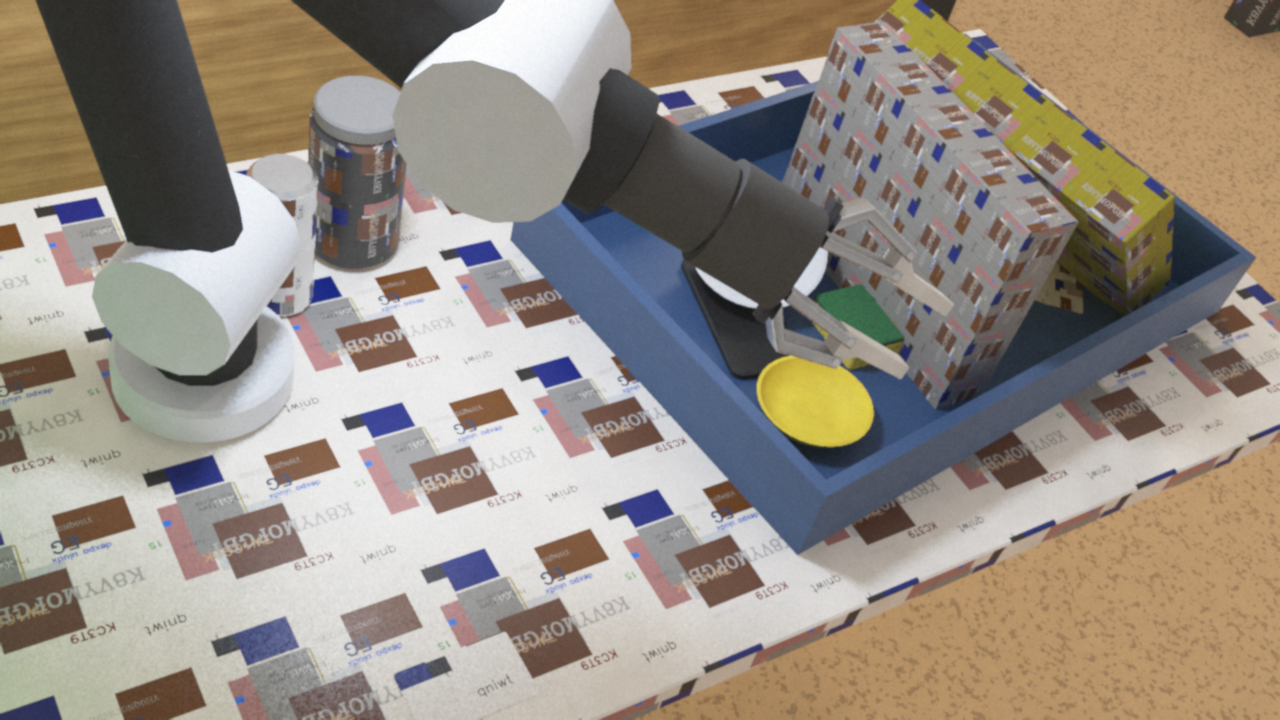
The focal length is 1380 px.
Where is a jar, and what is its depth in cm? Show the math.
Position in the image: (356, 172)
Edges: (357, 76), (357, 268)
Size in pixels = 268 - 76 = 192 px
Actual size ~ 16.3 cm
Distance = focal length * actual size / size in pixels = 1380 * 16.3 / 192 = 117.2 cm
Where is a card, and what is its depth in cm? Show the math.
Position in the image: (467, 681)
Edges: (409, 706), (522, 662)
Size in pixels = sqrt((522 - 409)**2 + (706 - 662)**2) = 121 px
Actual size ~ 8.3 cm
Distance = focal length * actual size / size in pixels = 1380 * 8.3 / 121 = 94.7 cm
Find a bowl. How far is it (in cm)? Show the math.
Position in the image: (814, 402)
Edges: (757, 391), (872, 416)
Size in pixels = sqrt((872 - 757)**2 + (416 - 391)**2) = 118 px
Actual size ~ 9.9 cm
Distance = focal length * actual size / size in pixels = 1380 * 9.9 / 118 = 115.8 cm
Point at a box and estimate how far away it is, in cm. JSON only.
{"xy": [933, 201], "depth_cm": 115.5}
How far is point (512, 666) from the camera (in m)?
0.958
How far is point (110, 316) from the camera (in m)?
0.968
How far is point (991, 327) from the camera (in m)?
1.150
